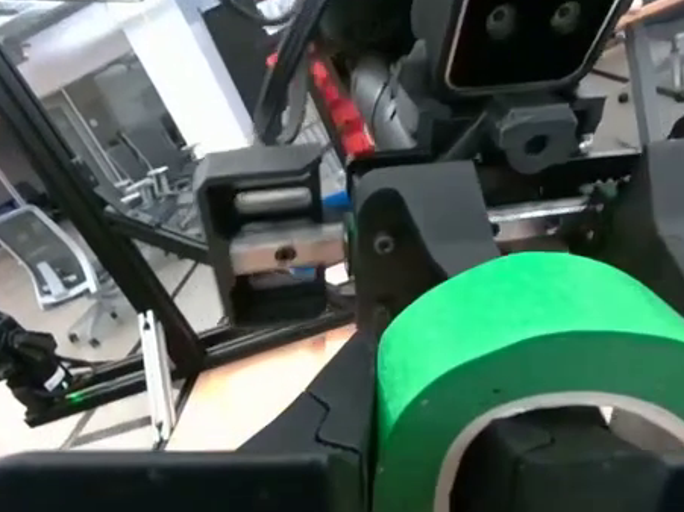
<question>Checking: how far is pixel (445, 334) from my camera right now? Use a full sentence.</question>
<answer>Looking through the camera, pixel (445, 334) is about 74 mm away.</answer>
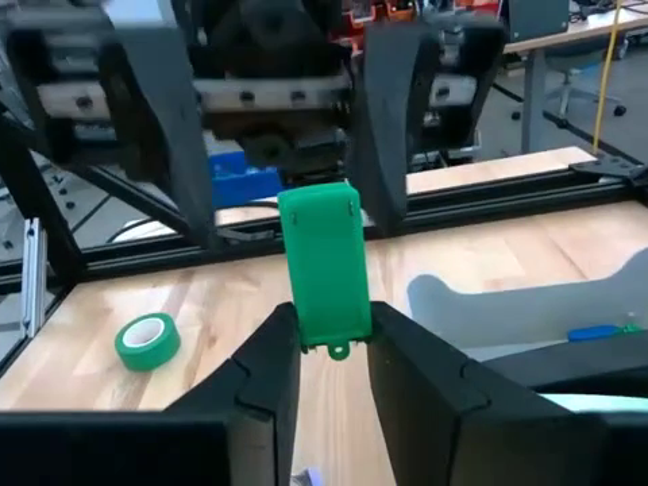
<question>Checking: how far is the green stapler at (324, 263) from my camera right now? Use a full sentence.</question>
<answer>Looking through the camera, the green stapler at (324, 263) is about 94 mm away.</answer>
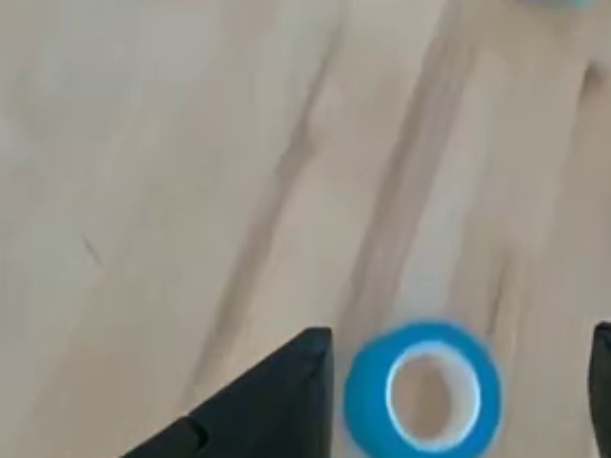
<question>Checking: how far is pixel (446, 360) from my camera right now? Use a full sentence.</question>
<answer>Looking through the camera, pixel (446, 360) is about 292 mm away.</answer>
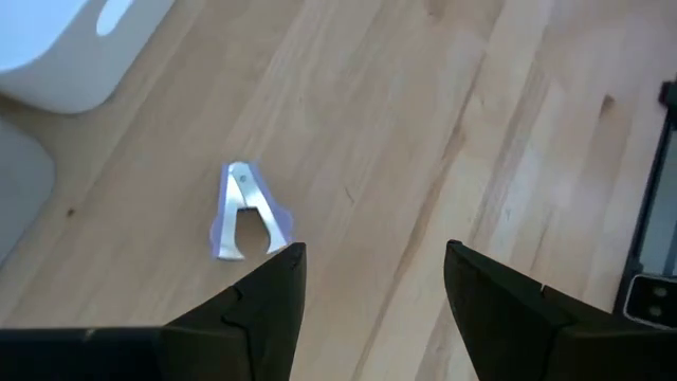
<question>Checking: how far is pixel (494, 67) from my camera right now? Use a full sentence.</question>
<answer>Looking through the camera, pixel (494, 67) is about 276 mm away.</answer>
